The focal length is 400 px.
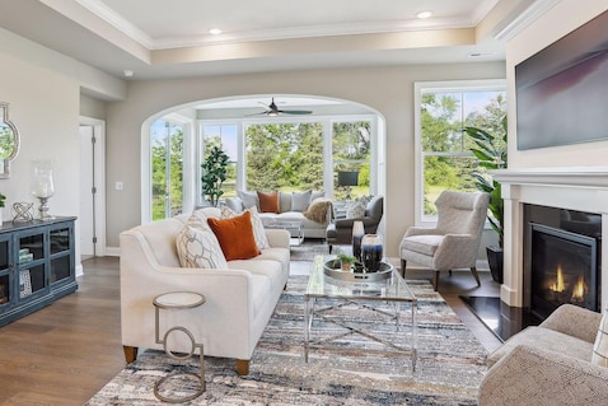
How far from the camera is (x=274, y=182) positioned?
8.63m

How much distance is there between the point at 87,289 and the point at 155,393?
2.50 m

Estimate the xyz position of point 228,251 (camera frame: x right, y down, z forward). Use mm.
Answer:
(-655, 407, 3376)

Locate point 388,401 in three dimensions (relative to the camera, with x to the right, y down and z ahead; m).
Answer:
(0.44, 1.06, 2.28)

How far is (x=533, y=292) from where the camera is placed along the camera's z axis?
3.79 metres

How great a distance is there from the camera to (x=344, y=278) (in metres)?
2.97

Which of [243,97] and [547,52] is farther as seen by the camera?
[243,97]

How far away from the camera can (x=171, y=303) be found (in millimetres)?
2208

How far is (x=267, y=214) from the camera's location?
7549mm

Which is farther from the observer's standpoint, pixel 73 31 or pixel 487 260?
pixel 487 260

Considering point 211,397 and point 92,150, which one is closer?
point 211,397

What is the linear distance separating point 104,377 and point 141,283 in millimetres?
589

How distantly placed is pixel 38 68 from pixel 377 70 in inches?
156

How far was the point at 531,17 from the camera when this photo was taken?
3374 mm

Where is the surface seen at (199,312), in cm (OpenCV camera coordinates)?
(-65, 66, 241)

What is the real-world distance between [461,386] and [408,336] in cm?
67

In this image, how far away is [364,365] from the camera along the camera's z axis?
105 inches

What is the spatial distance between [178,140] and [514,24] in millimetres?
6295

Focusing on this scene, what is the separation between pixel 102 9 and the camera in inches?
142

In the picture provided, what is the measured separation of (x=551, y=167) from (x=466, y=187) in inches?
90.9

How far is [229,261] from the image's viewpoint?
338cm

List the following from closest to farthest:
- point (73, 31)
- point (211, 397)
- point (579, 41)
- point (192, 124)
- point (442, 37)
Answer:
point (211, 397), point (579, 41), point (73, 31), point (442, 37), point (192, 124)

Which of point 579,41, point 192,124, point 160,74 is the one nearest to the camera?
point 579,41
